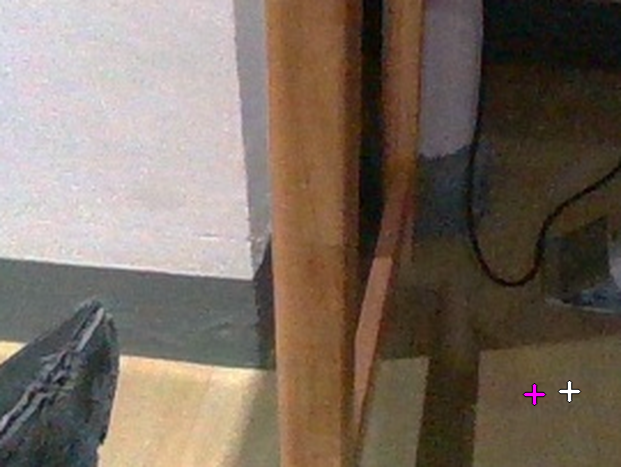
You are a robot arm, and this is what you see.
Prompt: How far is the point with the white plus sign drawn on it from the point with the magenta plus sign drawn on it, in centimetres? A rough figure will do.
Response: 3cm.

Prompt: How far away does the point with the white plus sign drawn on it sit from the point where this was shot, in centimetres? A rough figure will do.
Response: 89cm.

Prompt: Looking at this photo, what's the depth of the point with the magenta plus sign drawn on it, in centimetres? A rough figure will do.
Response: 89cm.

